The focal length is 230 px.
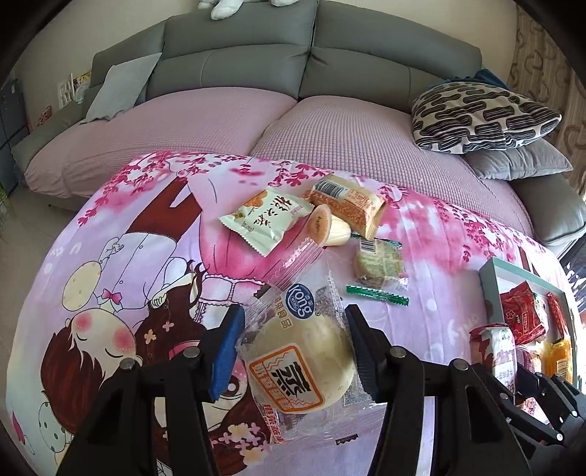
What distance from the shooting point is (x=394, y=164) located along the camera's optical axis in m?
0.36

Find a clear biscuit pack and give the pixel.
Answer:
(379, 260)

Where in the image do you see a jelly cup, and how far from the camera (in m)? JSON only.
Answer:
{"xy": [330, 227], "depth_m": 0.210}

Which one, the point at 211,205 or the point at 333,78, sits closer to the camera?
the point at 211,205

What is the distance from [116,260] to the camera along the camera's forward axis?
0.19 metres

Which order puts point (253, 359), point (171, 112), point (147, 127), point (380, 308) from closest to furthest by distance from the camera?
point (253, 359)
point (380, 308)
point (147, 127)
point (171, 112)

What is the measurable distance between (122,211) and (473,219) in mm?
532

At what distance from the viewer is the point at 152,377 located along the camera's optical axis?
0.06 meters

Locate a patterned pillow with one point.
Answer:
(483, 114)

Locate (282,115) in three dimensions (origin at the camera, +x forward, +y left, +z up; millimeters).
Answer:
(589, 27, 414)

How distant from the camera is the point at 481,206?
32.4 centimetres

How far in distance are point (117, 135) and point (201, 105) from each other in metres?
0.28

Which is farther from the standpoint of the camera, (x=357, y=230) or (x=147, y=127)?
(x=147, y=127)

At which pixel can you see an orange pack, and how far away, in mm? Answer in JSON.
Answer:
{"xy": [352, 205], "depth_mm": 229}

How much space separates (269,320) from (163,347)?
0.412ft

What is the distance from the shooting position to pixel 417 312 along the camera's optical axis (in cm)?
19.2

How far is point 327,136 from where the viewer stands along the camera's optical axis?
1.317ft

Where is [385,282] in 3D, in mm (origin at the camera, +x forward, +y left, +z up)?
(195, -86, -28)

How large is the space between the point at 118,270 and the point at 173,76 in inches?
39.30

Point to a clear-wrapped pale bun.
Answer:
(304,366)

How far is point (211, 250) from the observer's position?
214 mm

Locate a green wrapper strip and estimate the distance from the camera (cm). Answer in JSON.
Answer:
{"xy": [377, 295], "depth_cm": 19.8}

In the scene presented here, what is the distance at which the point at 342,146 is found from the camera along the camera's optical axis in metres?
0.38
